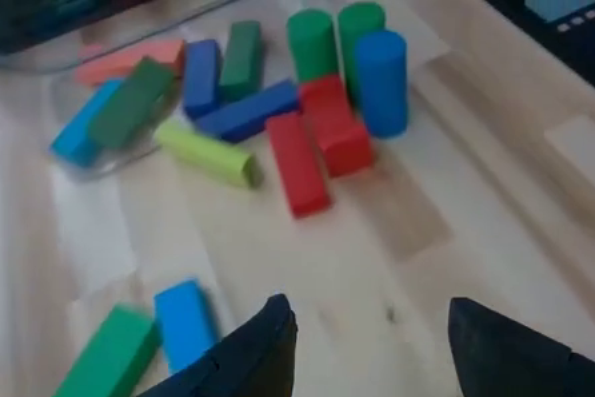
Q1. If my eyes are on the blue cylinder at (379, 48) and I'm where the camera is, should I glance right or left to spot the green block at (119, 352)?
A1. left

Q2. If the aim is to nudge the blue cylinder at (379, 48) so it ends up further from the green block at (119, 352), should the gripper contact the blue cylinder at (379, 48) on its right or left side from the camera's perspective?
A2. left

